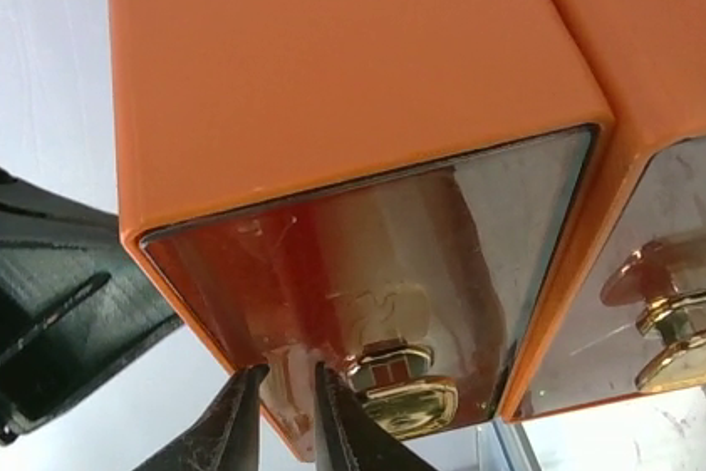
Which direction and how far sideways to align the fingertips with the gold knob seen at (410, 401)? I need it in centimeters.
Right 2.9 cm.
